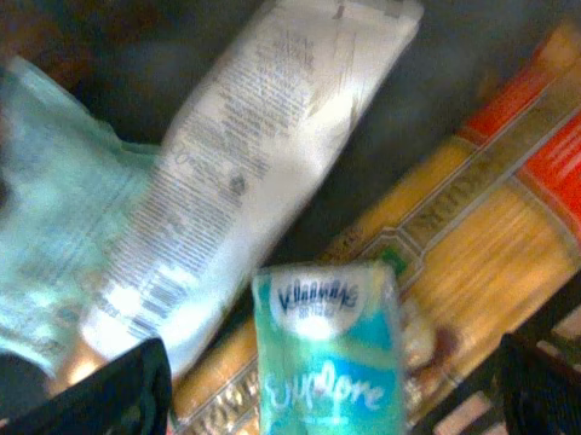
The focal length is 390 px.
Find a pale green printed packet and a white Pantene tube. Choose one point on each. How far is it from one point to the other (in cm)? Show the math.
Pale green printed packet: pixel (26, 254), depth ≈ 16.4 cm
White Pantene tube: pixel (274, 109), depth ≈ 16.9 cm
Offset across the image ≈ 12.1 cm
Depth offset = 16.9 - 16.4 = 0.5 cm
Distance = √(offset across the image² + depth offset²) = √(12.1² + 0.5²) = 12.1 cm
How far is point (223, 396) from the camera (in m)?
0.17
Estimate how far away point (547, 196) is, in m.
0.17
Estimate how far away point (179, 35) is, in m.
0.19
